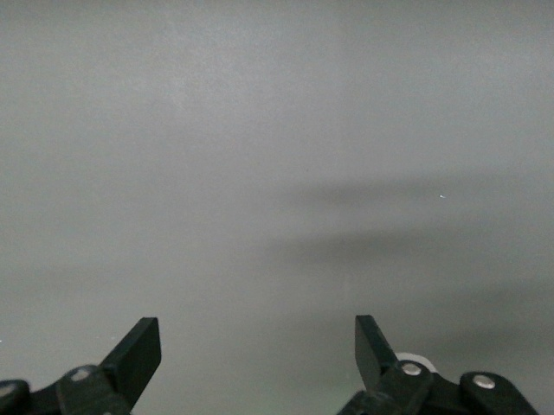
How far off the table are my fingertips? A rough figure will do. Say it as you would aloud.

Thirty-one centimetres

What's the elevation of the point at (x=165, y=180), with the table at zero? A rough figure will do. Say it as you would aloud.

Zero centimetres

